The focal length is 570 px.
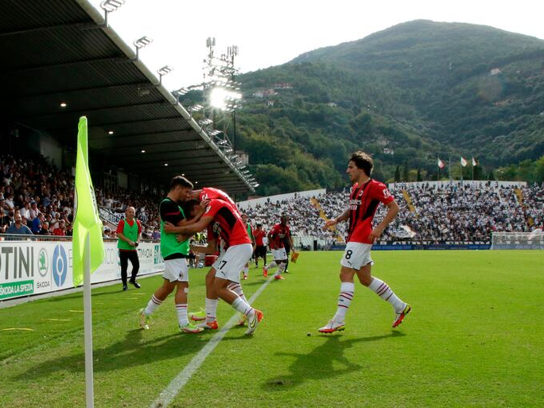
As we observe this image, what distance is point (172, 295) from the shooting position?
12.5m

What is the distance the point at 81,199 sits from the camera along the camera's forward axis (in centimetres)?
322

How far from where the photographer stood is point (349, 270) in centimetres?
715

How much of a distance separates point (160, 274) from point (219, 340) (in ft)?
52.6

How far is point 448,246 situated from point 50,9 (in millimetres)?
47809

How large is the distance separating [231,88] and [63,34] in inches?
1560

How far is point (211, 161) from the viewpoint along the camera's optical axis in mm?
39827

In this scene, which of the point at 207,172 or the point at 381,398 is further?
the point at 207,172

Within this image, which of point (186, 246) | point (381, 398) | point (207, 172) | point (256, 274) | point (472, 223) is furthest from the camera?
point (472, 223)

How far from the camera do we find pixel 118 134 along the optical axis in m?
30.7

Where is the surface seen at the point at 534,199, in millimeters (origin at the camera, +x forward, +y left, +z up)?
(66183, -30630, 556)

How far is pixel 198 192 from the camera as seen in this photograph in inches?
291

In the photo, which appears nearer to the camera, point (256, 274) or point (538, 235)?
point (256, 274)

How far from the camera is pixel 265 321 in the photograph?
321 inches

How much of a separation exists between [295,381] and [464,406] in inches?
54.0

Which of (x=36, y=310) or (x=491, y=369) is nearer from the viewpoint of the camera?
(x=491, y=369)

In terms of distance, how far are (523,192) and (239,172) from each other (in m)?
39.2

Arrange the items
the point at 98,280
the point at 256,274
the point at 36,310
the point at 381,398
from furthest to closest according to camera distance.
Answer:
1. the point at 256,274
2. the point at 98,280
3. the point at 36,310
4. the point at 381,398

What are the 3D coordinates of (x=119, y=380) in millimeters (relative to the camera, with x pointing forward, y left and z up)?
(4874, 1295, -1502)

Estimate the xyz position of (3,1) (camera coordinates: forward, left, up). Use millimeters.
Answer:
(13703, 6394, 4832)

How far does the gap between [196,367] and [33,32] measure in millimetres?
13387

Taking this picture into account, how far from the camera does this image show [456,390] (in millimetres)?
4441

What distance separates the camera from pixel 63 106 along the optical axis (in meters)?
24.8
